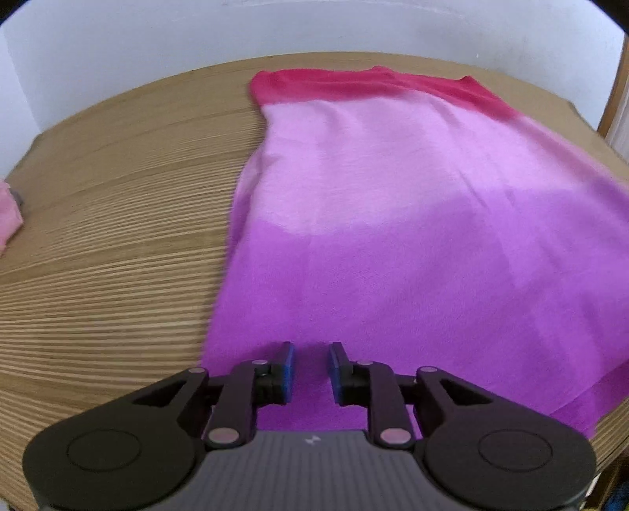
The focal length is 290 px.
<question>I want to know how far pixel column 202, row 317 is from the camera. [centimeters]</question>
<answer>18.0</answer>
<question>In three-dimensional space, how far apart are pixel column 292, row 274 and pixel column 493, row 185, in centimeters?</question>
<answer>20.9</answer>
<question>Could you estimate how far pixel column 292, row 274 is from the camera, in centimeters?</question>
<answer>18.1</answer>
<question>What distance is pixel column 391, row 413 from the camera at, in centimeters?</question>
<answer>6.7</answer>
